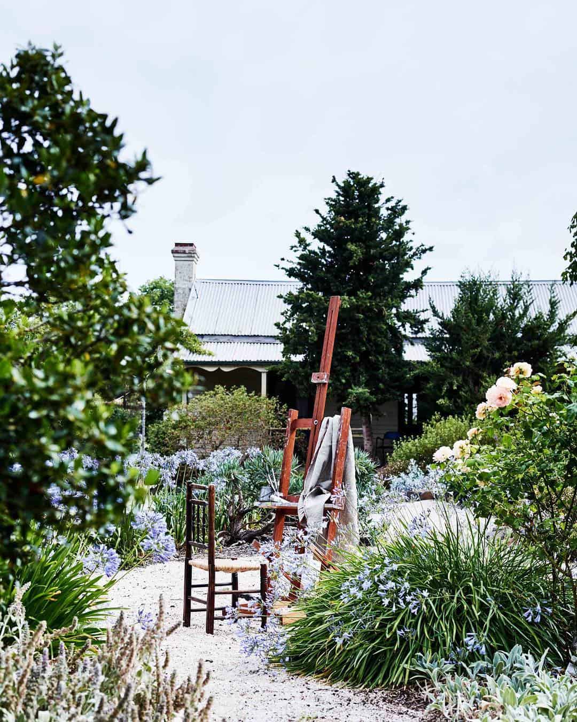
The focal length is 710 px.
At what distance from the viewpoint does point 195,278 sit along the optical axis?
22.5 metres

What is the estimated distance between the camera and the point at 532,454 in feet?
14.0

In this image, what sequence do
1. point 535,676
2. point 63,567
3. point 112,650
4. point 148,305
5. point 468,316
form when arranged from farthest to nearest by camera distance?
1. point 468,316
2. point 63,567
3. point 535,676
4. point 112,650
5. point 148,305

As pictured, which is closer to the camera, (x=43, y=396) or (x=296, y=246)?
(x=43, y=396)

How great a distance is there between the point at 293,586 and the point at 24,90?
403 centimetres

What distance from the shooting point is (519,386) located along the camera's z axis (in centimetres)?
434

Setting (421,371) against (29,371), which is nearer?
(29,371)

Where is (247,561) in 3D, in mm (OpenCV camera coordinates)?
(-366, 1768, 6273)

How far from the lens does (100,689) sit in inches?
106

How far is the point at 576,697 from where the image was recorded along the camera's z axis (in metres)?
3.35

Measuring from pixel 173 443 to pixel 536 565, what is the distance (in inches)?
471

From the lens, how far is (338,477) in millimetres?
5594

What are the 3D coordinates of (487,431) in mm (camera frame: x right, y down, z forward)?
(1297, 458, 4629)

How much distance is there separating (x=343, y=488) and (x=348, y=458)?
0.28 metres

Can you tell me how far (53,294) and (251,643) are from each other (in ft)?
10.7

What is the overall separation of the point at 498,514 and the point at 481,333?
11.7m

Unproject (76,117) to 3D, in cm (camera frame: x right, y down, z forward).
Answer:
(-58, -66, 192)

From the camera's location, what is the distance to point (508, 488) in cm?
427

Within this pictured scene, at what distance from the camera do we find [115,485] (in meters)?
1.73

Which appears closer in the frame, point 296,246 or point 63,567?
point 63,567

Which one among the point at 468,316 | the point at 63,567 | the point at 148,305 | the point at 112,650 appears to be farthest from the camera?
the point at 468,316

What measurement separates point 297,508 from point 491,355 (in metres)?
11.1

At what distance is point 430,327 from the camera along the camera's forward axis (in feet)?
57.1
